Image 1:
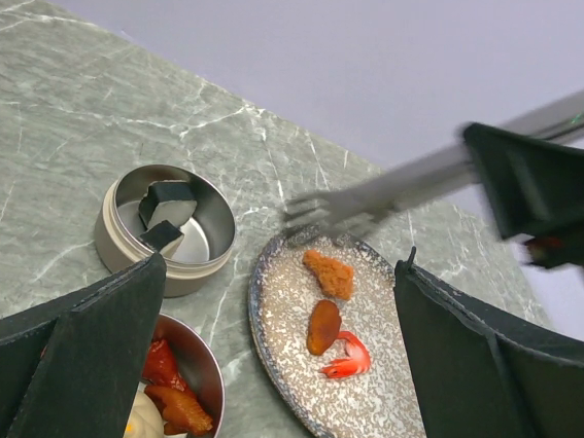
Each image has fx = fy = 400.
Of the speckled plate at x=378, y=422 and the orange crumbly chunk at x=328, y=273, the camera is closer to the speckled plate.
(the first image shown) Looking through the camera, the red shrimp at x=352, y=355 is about forty-one centimetres away.
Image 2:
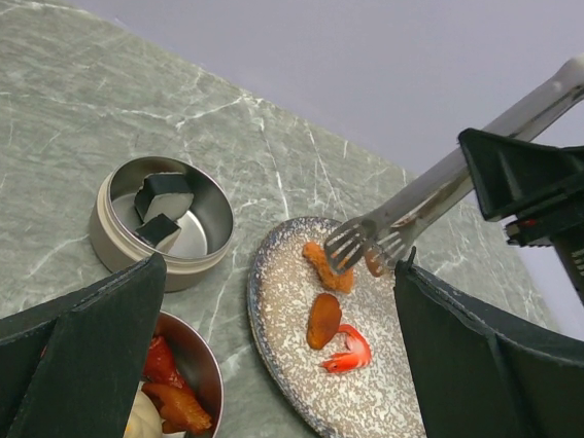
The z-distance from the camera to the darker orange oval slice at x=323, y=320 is forty centimetres.
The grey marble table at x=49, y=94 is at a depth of forty centimetres.
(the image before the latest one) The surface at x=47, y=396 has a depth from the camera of eight centimetres.
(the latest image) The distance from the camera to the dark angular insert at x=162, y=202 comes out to thirty-five centimetres.
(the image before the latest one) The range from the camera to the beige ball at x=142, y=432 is twenty-four centimetres.
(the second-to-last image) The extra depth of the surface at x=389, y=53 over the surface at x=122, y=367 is fifty-one centimetres.
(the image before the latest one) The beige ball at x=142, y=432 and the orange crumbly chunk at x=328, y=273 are twenty-six centimetres apart.
